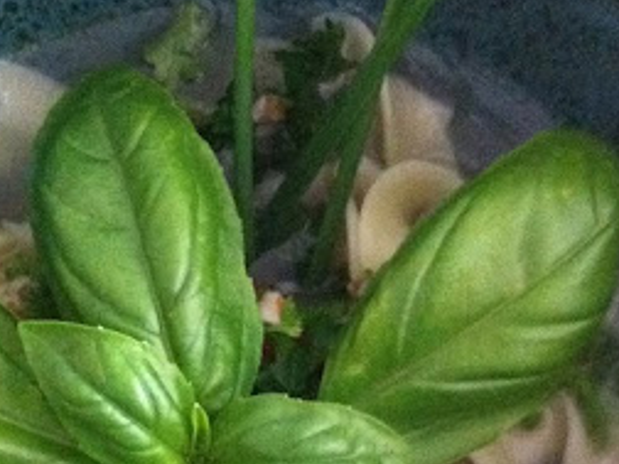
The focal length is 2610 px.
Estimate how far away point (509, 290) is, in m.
0.313
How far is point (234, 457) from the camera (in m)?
0.302
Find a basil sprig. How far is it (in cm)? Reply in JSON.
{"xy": [190, 394], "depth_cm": 30.3}
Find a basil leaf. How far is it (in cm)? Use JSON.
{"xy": [146, 232], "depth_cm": 30.6}
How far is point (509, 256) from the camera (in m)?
0.313
